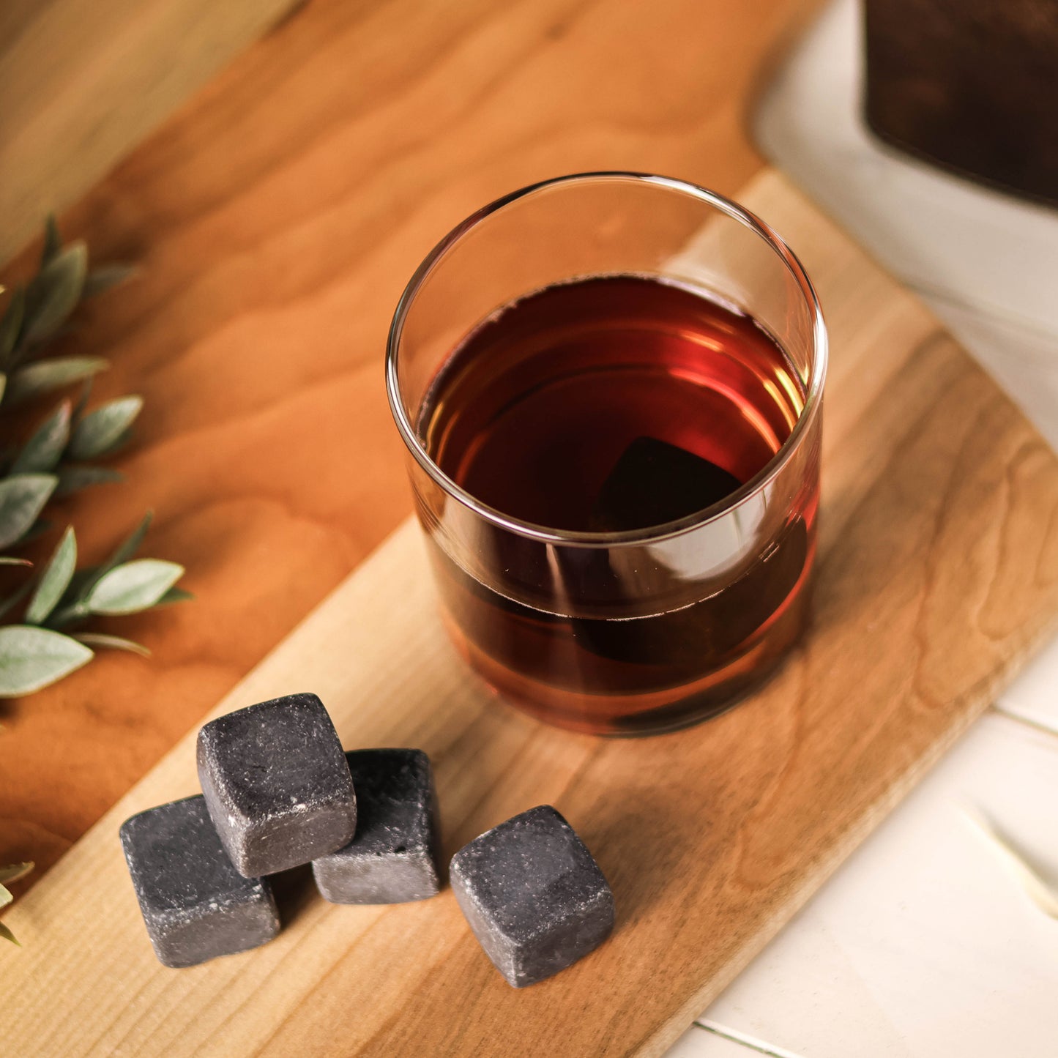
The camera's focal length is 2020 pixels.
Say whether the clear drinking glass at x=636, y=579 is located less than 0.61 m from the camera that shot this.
Yep.
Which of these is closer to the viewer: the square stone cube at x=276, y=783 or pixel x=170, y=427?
The square stone cube at x=276, y=783.
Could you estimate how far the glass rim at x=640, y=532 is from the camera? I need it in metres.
0.322 m.
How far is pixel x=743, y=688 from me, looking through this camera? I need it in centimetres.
37.7 cm.
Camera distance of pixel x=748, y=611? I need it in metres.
0.354 m.
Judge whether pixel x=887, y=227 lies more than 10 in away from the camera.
Yep.
